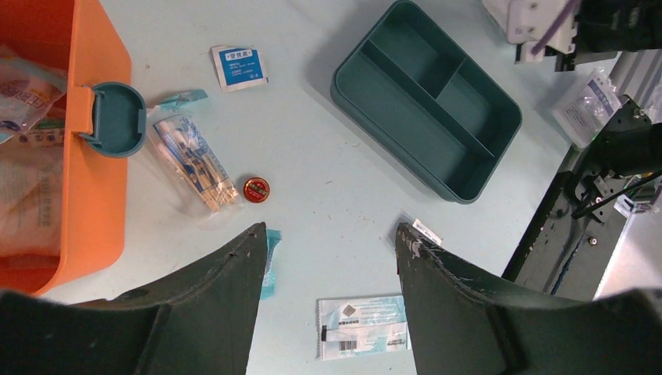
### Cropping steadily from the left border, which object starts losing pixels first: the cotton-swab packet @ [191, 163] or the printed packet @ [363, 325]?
The cotton-swab packet.

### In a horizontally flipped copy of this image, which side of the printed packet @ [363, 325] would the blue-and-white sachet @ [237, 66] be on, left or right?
Right.

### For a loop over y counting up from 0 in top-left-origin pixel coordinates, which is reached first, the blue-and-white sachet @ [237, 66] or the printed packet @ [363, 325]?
The blue-and-white sachet.

